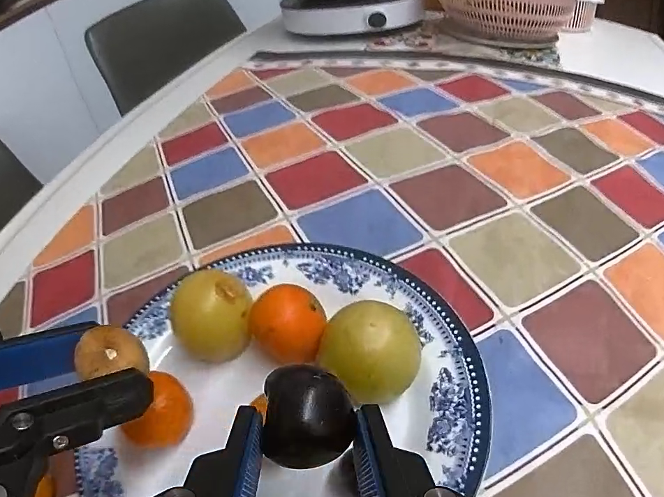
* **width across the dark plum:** 1.0 inches
